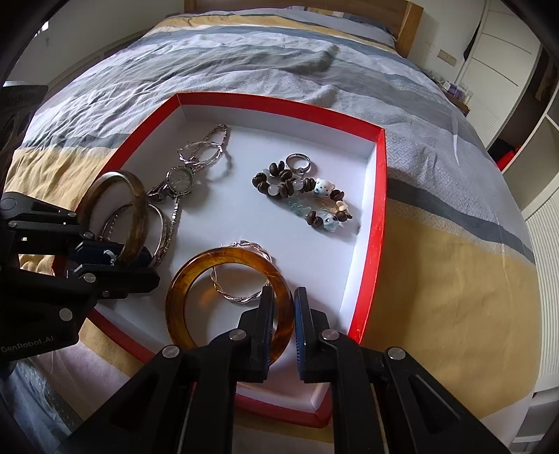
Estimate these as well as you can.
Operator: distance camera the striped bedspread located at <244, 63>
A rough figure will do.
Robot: 286 mm
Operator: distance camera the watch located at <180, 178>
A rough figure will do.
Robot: 151 mm
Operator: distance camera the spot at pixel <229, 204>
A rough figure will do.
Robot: 150 mm
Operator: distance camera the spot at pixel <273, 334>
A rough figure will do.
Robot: 111 mm
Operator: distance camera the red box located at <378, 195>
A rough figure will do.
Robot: 123 mm
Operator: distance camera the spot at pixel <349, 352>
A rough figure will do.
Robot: 66 mm
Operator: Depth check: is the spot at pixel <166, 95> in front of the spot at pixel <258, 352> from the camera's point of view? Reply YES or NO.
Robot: NO
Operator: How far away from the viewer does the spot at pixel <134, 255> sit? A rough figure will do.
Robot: 104 mm
